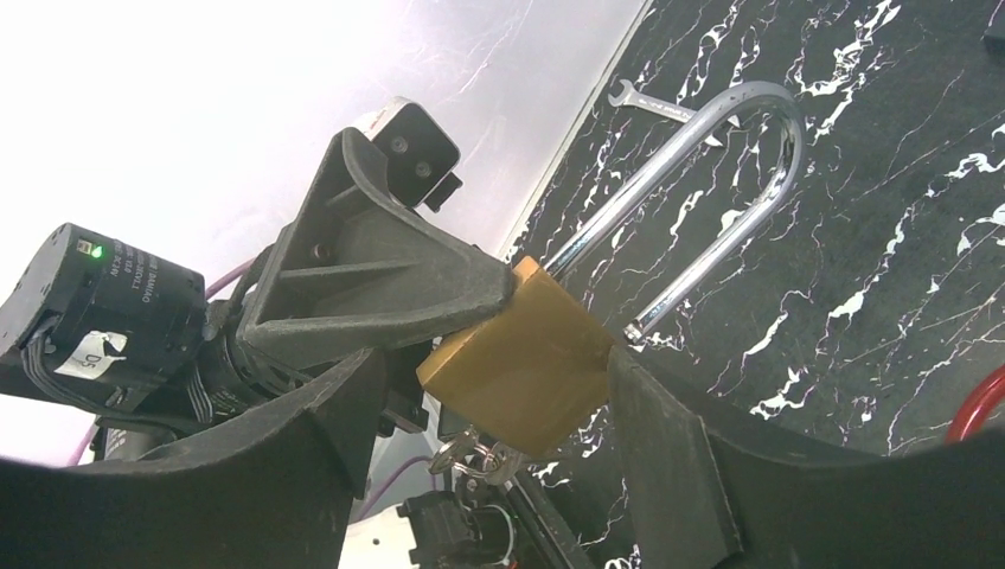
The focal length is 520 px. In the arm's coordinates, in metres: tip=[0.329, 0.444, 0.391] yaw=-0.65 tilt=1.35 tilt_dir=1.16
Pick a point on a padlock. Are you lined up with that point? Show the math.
Padlock: pixel (514, 372)
Spot straight below the gripper: (476, 350)
Gap right in the picture ≈ 0.012 m
Gap up in the picture ≈ -0.007 m
Picture right, in the arm's axes = (cos(yaw), sin(yaw)) = (cos(-0.65), sin(-0.65)) = (0.796, -0.605)
Picture up, in the arm's axes = (-sin(yaw), cos(yaw)) = (0.605, 0.796)
Move = gap right × picture right + gap up × picture up = 0.012 × (0.796, -0.605) + (-0.007) × (0.605, 0.796) = (0.005, -0.013) m
Goal = tip + move = (0.329, 0.444) + (0.005, -0.013) = (0.334, 0.431) m
Length of the move = √(0.005² + (-0.013)²) = 0.014 m
Lined up (within 0.02 m)? 0.014 < 0.02, so yes
